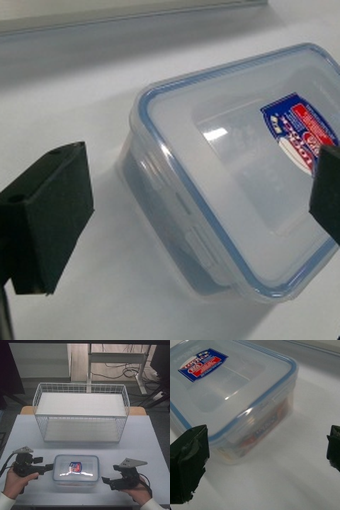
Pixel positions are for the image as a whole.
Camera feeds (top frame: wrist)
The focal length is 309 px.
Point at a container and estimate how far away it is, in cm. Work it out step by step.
Position in the image: (257, 170)
Edge pixels: (180, 77), (331, 256)
Apparent span = sqrt((331 - 180)^2 + (256 - 77)^2) = 234 px
True span ≈ 12.3 cm
Depth = focal length * true span / apparent span = 309 * 12.3 / 234 = 16.2 cm
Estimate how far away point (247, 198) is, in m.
0.150
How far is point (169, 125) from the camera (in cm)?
15.3
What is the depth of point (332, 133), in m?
0.200
